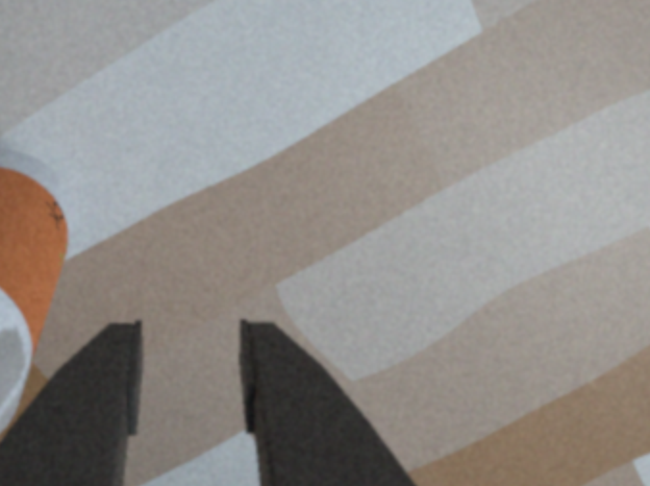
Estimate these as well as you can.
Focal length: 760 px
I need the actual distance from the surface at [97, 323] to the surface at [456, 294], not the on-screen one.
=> ~12.7 cm
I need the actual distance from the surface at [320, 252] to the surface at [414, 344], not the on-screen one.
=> ~5.3 cm
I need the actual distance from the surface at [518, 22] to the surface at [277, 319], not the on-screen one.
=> ~12.7 cm
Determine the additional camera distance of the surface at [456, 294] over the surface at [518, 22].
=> ~4.2 cm
